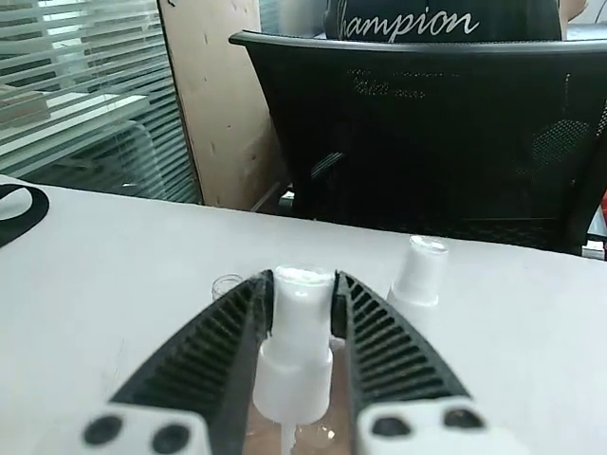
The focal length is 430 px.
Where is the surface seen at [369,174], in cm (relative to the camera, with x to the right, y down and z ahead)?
(8.8, -8.0, 64.4)

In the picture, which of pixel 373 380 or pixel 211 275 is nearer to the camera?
pixel 373 380

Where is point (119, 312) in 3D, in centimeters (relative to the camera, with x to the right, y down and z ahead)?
(-17.9, 7.9, 40.4)

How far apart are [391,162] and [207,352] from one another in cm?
55.3

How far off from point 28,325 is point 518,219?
63.8 centimetres

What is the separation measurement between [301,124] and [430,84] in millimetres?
193

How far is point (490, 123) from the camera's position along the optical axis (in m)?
0.527

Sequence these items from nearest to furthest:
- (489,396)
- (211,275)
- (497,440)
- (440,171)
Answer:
1. (497,440)
2. (489,396)
3. (211,275)
4. (440,171)

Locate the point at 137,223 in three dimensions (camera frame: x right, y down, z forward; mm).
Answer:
(-223, -6, 553)

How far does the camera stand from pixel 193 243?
0.508m

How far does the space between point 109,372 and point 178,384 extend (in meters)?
0.298

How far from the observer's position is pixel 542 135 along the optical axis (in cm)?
52.4

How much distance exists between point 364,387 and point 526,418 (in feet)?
0.932

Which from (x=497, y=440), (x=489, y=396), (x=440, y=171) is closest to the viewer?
(x=497, y=440)

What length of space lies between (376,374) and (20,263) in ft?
1.678

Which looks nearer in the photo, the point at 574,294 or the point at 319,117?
the point at 574,294

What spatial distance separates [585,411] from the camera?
311 millimetres

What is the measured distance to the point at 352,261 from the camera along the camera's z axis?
0.470 m

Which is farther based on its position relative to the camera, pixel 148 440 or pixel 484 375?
pixel 484 375

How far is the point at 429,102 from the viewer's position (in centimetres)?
51.9

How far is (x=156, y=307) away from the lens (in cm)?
40.8

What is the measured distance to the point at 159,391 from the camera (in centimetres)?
8.5

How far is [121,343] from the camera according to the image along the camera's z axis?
36.8 centimetres
